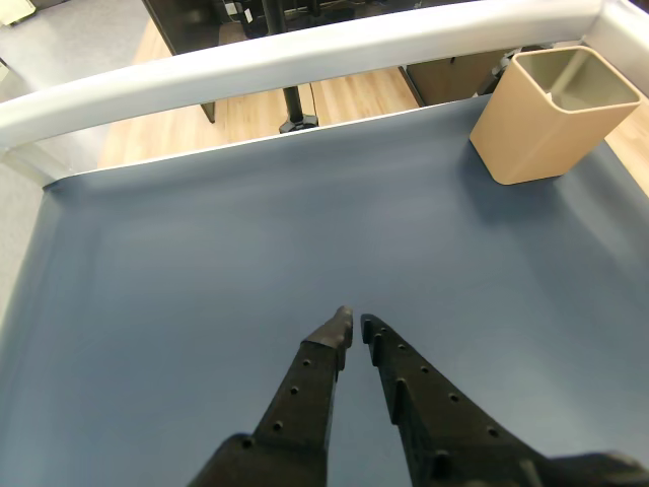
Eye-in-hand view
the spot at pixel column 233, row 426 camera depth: 26 centimetres.
